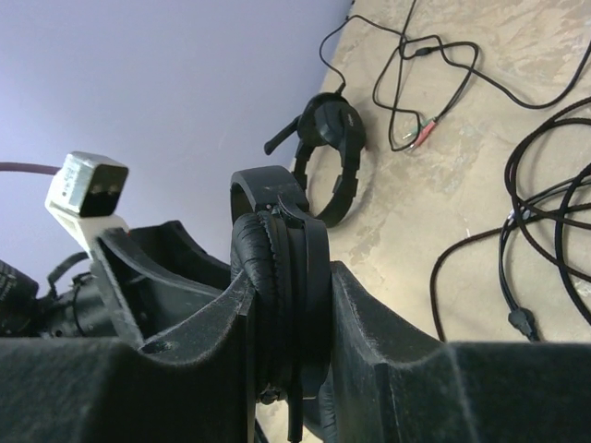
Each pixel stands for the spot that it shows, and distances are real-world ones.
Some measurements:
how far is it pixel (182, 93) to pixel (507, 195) 553 millimetres.
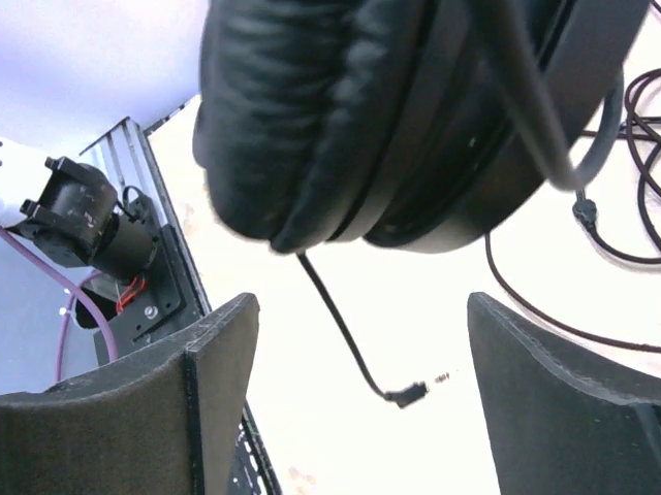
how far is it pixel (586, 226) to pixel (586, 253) 22 millimetres.
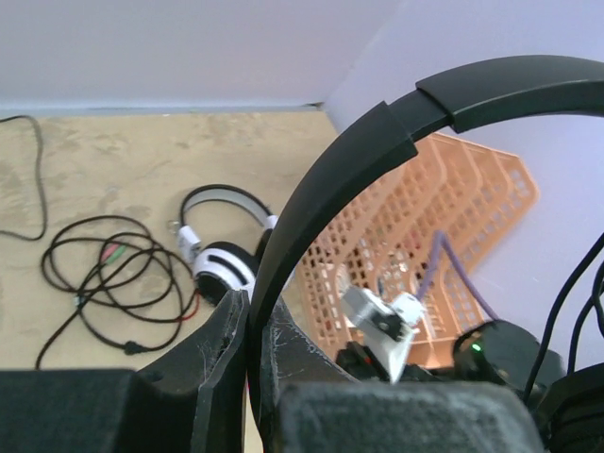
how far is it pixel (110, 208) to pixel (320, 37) 507 millimetres.
